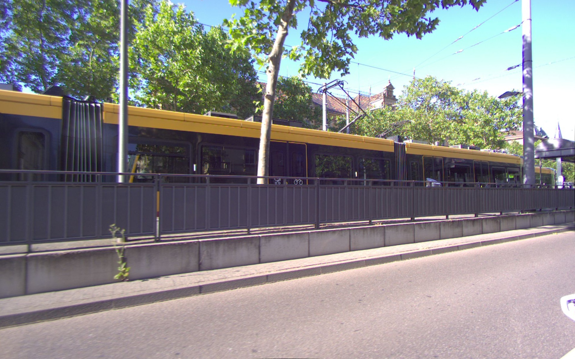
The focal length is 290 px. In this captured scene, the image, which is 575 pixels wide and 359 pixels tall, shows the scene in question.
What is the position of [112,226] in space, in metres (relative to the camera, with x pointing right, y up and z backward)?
(-2.37, -0.58, -3.94)

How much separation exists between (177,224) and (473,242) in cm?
696

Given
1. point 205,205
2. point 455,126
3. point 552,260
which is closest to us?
point 205,205

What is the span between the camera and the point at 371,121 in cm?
3809

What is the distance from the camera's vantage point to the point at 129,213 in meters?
4.10

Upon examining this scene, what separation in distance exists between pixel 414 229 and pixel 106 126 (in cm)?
782

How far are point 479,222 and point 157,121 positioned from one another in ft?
30.5

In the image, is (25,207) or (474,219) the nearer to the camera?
(25,207)

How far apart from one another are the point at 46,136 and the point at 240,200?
17.0 ft

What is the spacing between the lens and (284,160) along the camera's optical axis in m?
10.6

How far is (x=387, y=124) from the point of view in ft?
126

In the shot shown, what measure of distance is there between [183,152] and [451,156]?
12.7 m

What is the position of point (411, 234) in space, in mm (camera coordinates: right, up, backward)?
(2873, -1204, -6946)

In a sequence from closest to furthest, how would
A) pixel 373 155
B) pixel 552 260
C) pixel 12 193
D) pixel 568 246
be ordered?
1. pixel 12 193
2. pixel 552 260
3. pixel 568 246
4. pixel 373 155

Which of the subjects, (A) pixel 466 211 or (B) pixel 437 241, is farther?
(A) pixel 466 211

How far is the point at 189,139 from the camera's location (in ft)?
26.8

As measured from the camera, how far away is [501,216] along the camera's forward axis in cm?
912

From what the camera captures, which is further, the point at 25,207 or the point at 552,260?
the point at 552,260

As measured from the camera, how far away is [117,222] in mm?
3957

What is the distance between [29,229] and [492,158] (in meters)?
19.6

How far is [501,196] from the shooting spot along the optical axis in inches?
373

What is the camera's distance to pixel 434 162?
1405 cm

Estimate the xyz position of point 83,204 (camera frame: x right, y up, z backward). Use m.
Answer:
(-2.70, -0.29, -3.86)
